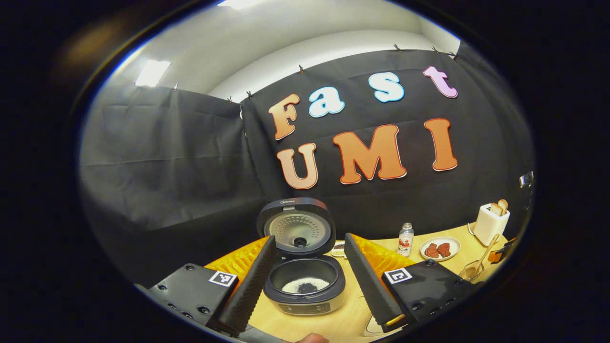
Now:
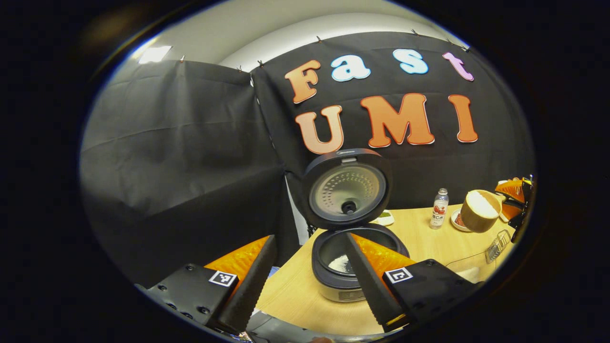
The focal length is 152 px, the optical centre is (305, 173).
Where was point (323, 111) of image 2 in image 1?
[300, 149]
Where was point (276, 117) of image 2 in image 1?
[260, 151]
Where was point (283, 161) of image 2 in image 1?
[266, 193]
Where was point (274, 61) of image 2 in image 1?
[261, 93]
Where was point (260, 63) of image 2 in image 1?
[249, 94]
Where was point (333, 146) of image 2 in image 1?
[309, 182]
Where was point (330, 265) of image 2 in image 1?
[283, 287]
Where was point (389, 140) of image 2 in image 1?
[360, 177]
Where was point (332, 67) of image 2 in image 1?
[310, 102]
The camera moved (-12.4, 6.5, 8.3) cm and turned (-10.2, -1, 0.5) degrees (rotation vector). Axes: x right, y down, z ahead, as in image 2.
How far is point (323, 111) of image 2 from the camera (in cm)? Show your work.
In image 1: (300, 149)
Lens distortion: too large to triangulate
Depth by eye ≈ 82.3 cm
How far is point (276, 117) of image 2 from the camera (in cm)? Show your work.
In image 1: (260, 151)
Lens distortion: too large to triangulate
Depth by eye ≈ 103.6 cm
